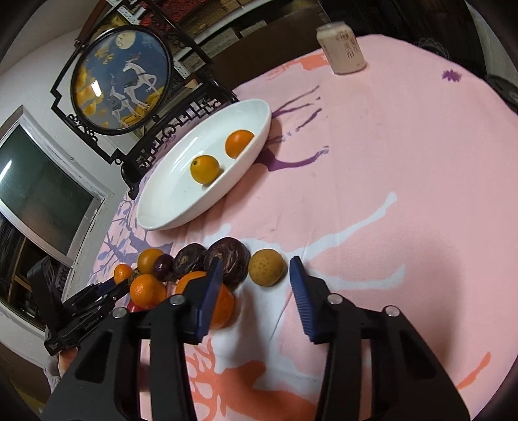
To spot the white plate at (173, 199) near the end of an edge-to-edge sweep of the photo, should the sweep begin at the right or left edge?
right
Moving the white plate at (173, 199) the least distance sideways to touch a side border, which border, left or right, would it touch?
left
